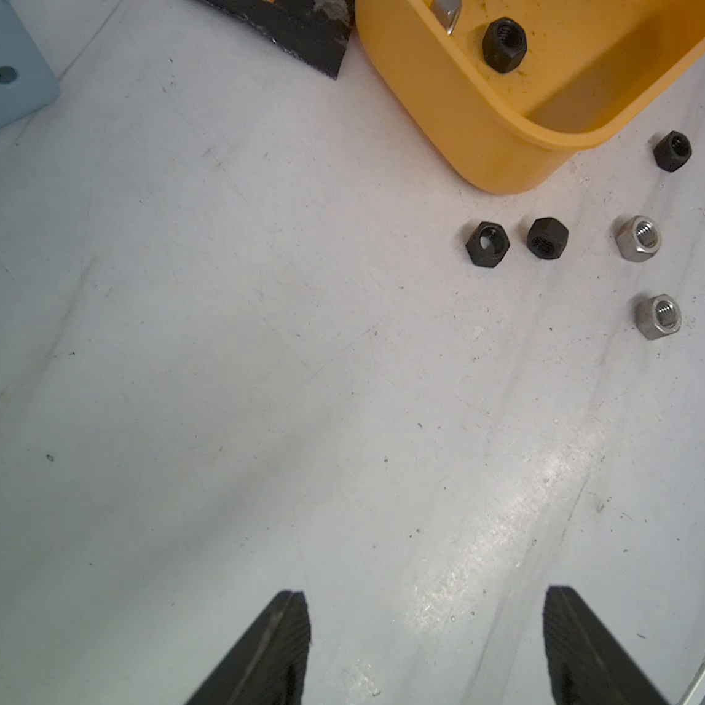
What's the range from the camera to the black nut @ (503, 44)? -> 24.0 centimetres
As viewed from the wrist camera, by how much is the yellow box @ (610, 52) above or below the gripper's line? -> up: 14.1 centimetres
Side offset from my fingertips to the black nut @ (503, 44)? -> right: 5.4 centimetres
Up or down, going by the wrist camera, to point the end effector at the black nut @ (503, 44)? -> up
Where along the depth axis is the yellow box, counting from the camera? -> 28.1 centimetres
